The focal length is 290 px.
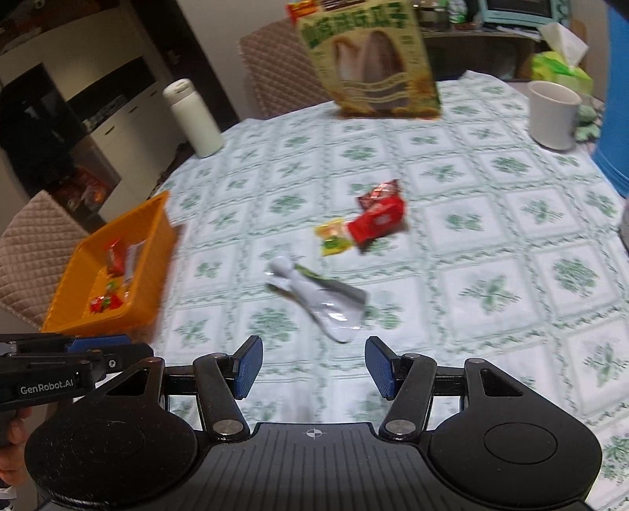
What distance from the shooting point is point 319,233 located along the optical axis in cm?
32.5

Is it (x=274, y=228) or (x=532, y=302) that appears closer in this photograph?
(x=532, y=302)

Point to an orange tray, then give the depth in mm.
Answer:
[157, 224], 350 mm

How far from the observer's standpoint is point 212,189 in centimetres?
47.8

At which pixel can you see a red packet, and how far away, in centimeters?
[377,222], 28.3 centimeters

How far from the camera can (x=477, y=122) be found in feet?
1.220

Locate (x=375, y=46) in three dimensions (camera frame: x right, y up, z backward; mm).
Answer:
(91, 334, -335)

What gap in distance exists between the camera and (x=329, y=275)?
0.951 feet

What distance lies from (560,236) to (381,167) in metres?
0.243

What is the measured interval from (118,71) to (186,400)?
2988mm

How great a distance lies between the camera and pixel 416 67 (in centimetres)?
34.2

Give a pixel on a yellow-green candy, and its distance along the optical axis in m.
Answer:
(334, 238), 0.303 m

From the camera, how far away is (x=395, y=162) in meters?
0.364

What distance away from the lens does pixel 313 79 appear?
0.986 meters

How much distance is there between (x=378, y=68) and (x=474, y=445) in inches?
18.88

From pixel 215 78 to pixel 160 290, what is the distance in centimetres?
298.1

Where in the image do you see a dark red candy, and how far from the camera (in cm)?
(379, 193), 31.2 cm

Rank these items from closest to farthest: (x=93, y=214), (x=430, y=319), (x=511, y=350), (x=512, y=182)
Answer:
(x=511, y=350), (x=430, y=319), (x=512, y=182), (x=93, y=214)

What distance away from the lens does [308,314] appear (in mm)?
271

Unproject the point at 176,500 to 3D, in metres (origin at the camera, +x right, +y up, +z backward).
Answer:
(-0.023, -0.038, -0.034)

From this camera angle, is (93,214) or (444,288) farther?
(93,214)
